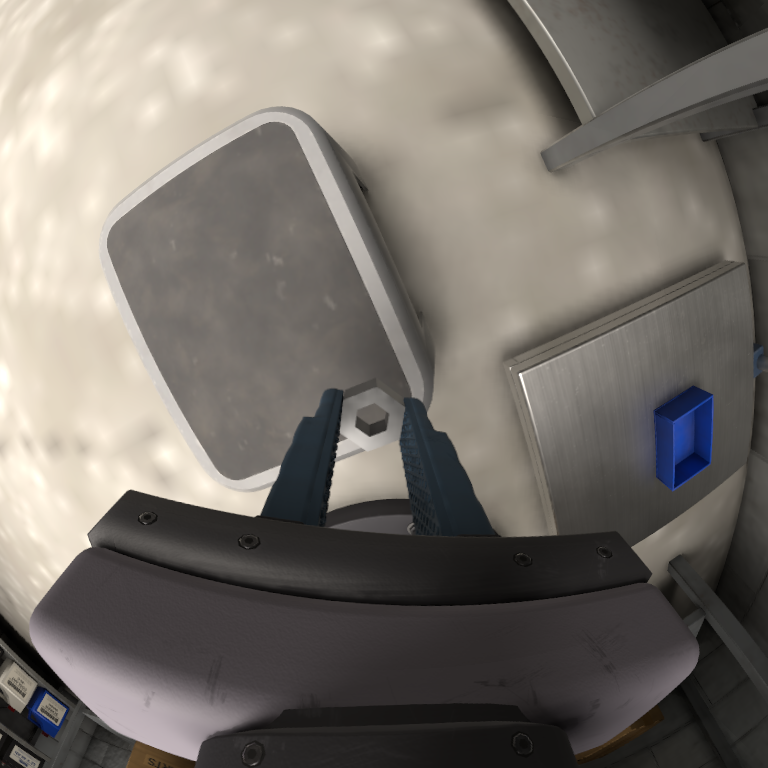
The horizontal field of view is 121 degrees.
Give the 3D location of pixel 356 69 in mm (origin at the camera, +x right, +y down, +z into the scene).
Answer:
(-39, -442, 376)

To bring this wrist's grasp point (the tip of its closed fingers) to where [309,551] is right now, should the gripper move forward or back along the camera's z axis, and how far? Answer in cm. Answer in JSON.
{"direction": "back", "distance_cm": 14.1}

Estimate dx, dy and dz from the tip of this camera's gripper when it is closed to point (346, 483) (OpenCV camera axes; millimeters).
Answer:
(-52, 141, 353)

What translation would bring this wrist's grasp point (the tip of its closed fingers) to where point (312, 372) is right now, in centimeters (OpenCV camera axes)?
(-4.8, -2.5, 7.1)

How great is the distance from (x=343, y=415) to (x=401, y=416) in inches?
1.22

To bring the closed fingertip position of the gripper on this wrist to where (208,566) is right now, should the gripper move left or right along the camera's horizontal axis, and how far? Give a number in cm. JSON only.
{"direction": "left", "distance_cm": 2.5}

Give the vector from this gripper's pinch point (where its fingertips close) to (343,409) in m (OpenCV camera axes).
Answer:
(-0.014, -0.003, -0.017)

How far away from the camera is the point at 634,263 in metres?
0.467

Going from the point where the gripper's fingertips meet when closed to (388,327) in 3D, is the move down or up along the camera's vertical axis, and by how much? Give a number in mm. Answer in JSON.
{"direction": "up", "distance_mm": 59}

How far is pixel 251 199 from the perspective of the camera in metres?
0.237

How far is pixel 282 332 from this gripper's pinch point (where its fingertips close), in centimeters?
10.8

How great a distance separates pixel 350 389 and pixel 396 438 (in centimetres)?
3.7

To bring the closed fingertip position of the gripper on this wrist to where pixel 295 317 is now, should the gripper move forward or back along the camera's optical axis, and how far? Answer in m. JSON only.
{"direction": "forward", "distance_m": 0.058}

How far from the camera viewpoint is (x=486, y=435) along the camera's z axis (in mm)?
543

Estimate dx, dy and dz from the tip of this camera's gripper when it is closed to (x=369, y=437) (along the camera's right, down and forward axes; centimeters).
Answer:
(-0.1, 1.3, -1.1)

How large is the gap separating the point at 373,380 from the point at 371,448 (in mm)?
38

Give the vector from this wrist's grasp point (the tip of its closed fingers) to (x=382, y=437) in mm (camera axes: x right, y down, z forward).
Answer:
(6, 13, -11)

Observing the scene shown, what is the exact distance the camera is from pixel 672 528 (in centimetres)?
64.5

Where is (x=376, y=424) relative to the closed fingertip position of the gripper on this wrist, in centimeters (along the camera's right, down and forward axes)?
(0.3, 0.7, 0.1)

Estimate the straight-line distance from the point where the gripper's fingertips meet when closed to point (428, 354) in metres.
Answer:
0.137
